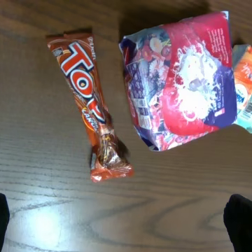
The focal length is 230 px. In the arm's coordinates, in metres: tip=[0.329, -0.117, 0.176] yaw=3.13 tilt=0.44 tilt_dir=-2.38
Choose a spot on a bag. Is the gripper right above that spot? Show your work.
Bag: at (180, 83)
Spot straight below the gripper: (64, 131)
Offset right in the image: about 0.111 m
Offset up in the image: about 0.056 m
Image right, in the arm's axes = (cos(yaw), sin(yaw)) = (cos(3.13), sin(3.13)) = (-1.000, 0.012)
Image up, in the arm's axes = (-sin(yaw), cos(yaw)) = (-0.012, -1.000)
Move = offset right * image right + offset up * image up = 0.111 * (-1.000, 0.012) + 0.056 * (-0.012, -1.000) = (-0.112, -0.055) m
Target = tip + move = (0.329, -0.117) + (-0.112, -0.055) = (0.217, -0.172) m
Length of the move = sqrt((-0.112)^2 + (-0.055)^2) = 0.125 m
Lined up (within 0.02 m)? 0.125 >= 0.02, so no
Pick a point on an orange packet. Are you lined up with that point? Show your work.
Orange packet: at (248, 77)
Spot straight below the gripper: (64, 131)
Offset right in the image: about 0.235 m
Offset up in the image: about 0.069 m
Image right, in the arm's axes = (cos(yaw), sin(yaw)) = (cos(3.13), sin(3.13)) = (-1.000, 0.012)
Image up, in the arm's axes = (-sin(yaw), cos(yaw)) = (-0.012, -1.000)
Move = offset right * image right + offset up * image up = 0.235 * (-1.000, 0.012) + 0.069 * (-0.012, -1.000) = (-0.236, -0.066) m
Target = tip + move = (0.329, -0.117) + (-0.236, -0.066) = (0.093, -0.183) m
Length of the move = sqrt((-0.236)^2 + (-0.066)^2) = 0.245 m
Lined up (within 0.02 m)? 0.245 >= 0.02, so no
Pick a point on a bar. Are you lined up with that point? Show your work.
Bar: at (89, 105)
Spot straight below the gripper: (64, 131)
Offset right in the image: about 0.024 m
Offset up in the image: about 0.032 m
Image right, in the arm's axes = (cos(yaw), sin(yaw)) = (cos(3.13), sin(3.13)) = (-1.000, 0.012)
Image up, in the arm's axes = (-sin(yaw), cos(yaw)) = (-0.012, -1.000)
Move = offset right * image right + offset up * image up = 0.024 * (-1.000, 0.012) + 0.032 * (-0.012, -1.000) = (-0.024, -0.032) m
Target = tip + move = (0.329, -0.117) + (-0.024, -0.032) = (0.305, -0.149) m
Length of the move = sqrt((-0.024)^2 + (-0.032)^2) = 0.040 m
Lined up (within 0.02 m)? 0.040 >= 0.02, so no
